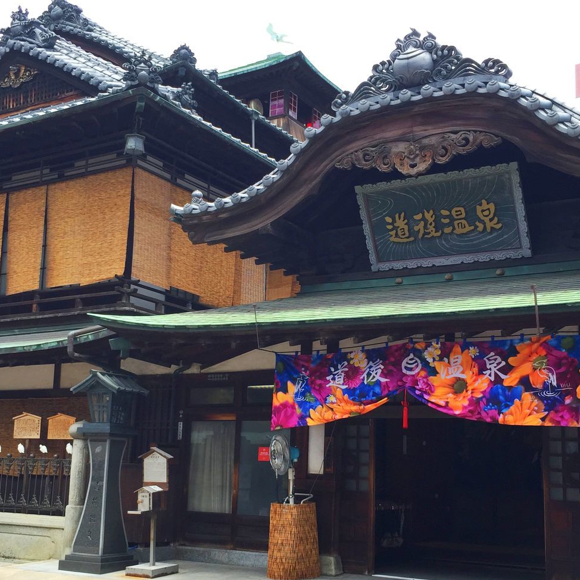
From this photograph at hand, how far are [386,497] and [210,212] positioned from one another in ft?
22.3

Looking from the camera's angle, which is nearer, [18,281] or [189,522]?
[189,522]

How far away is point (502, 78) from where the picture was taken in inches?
431

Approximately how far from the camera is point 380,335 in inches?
424

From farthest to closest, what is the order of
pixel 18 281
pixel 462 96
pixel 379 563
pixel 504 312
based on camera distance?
1. pixel 18 281
2. pixel 379 563
3. pixel 462 96
4. pixel 504 312

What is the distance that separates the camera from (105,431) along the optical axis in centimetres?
1229

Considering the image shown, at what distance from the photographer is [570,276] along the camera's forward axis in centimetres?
1102

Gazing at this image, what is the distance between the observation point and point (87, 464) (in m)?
13.0

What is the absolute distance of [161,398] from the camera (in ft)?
46.6

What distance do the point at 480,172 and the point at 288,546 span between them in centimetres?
629

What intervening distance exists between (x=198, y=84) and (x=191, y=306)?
5733mm

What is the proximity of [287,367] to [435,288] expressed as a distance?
8.53 ft

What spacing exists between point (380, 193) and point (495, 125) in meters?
2.22

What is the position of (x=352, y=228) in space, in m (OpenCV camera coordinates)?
(1.11, -1.08, 13.63)

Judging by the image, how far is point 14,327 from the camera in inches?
646

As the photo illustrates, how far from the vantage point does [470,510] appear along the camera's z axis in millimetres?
17677

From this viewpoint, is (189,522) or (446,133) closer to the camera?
(446,133)

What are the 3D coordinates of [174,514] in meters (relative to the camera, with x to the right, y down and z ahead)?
(-2.08, 4.05, 13.61)

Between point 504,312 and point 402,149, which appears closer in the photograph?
point 504,312

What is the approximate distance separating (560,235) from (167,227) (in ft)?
26.7

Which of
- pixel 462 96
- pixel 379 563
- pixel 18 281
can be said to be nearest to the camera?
pixel 462 96

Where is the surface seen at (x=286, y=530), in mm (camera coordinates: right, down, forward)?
(-58, 3619, 11334)

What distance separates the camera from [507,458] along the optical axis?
17677mm
